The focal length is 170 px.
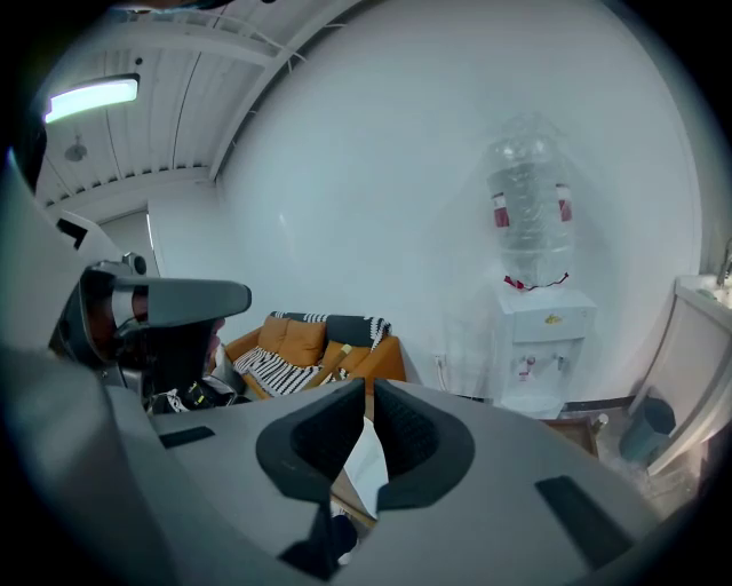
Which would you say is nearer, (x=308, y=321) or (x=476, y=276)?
(x=476, y=276)

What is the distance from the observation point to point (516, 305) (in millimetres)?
412

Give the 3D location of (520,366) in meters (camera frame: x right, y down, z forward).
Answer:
(0.510, 0.241, 0.444)

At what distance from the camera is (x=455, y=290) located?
753 mm

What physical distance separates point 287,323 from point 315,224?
0.945 meters

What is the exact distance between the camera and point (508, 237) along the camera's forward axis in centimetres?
41.2

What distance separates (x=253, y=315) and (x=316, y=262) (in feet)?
5.770

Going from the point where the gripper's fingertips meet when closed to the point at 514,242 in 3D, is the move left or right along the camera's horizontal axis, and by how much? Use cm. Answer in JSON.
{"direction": "right", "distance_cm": 42.1}

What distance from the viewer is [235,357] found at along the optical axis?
1.530 meters

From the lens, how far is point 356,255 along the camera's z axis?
99.6 cm

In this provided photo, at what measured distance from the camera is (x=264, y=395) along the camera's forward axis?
0.980 m

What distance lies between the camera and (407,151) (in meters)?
0.639

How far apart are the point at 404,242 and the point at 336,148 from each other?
68.6 centimetres

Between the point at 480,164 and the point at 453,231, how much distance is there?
302 mm

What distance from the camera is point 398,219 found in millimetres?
786

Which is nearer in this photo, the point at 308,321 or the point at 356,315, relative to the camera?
the point at 356,315

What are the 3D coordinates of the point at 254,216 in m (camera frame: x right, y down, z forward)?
(-1.164, -0.796, 1.480)

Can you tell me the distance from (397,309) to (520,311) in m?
0.642

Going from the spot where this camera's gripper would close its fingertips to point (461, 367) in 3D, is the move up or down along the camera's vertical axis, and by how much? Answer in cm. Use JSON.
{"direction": "down", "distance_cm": 35.7}

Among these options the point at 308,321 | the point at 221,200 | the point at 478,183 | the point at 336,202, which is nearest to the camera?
the point at 478,183

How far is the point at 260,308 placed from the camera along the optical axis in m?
2.121

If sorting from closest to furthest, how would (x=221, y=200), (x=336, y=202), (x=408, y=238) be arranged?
(x=408, y=238) → (x=336, y=202) → (x=221, y=200)

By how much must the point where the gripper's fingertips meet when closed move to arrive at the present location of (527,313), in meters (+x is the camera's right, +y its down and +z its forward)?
(0.439, -0.004, 0.265)

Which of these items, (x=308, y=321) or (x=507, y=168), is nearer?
(x=507, y=168)

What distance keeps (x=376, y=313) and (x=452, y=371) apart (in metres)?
0.573

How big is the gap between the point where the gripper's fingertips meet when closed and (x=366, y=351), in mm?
950

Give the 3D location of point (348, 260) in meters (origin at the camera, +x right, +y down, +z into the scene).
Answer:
(-0.127, -0.213, 1.039)
